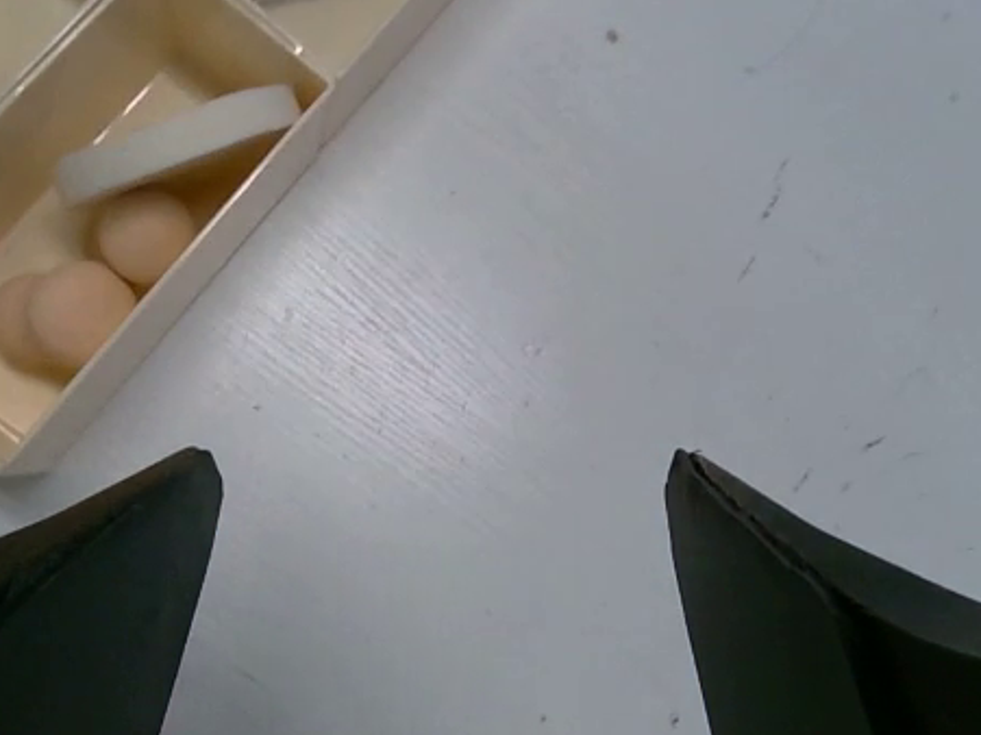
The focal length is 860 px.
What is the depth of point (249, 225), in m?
0.34
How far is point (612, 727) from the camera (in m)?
0.37
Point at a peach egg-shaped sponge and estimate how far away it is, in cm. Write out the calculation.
Position in the image: (81, 301)
Opposite edges: (41, 346), (110, 271)
Size in the image = √((110 - 41)² + (346 - 271)²) = 102 px
Actual size ≈ 3.4 cm
Distance = focal length × actual size / size in the image = 860 × 3.4 / 102 = 28.7 cm
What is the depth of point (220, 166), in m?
0.31
